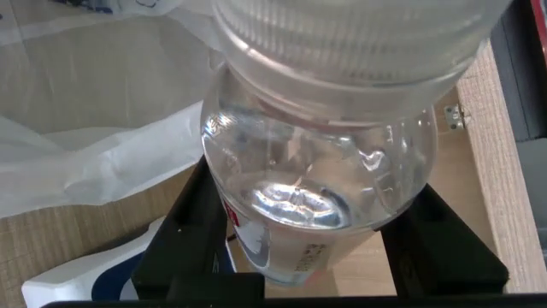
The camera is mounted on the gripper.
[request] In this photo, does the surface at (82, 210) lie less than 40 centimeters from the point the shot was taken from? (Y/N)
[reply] Y.
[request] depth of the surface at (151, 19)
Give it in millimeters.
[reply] 270 millimeters.
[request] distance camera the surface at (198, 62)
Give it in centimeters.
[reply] 30.6 centimeters.
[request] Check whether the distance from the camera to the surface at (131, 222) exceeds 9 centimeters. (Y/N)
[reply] Y.
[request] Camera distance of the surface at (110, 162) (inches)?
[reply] 6.3 inches.
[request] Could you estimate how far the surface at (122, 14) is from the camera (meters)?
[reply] 0.248 meters.
